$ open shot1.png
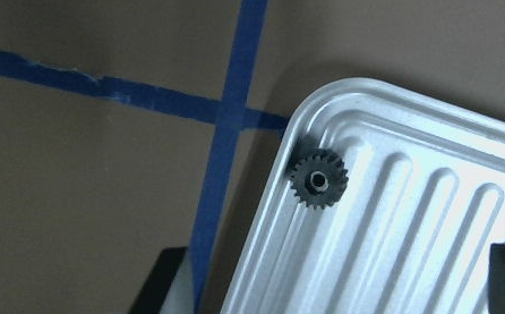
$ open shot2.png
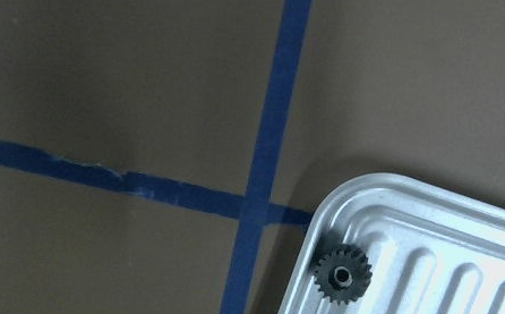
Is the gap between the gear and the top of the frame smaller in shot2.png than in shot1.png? no
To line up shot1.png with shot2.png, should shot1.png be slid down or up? down
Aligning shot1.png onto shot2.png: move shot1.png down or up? down
